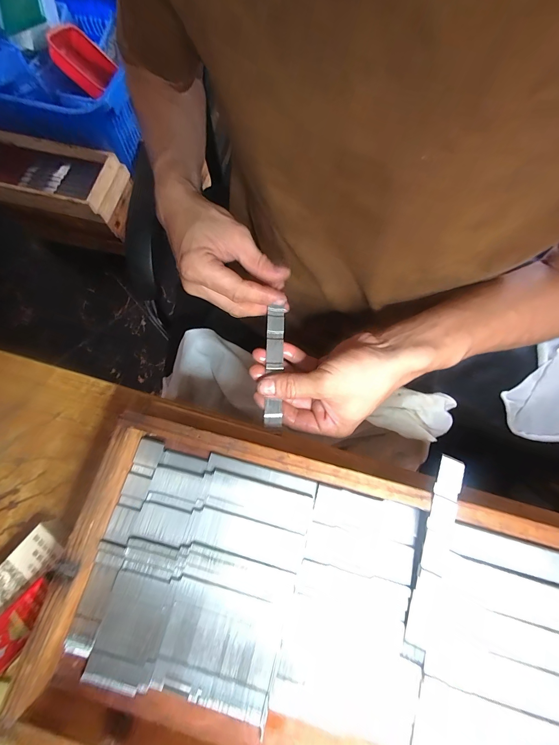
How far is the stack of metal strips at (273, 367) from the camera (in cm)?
29.1
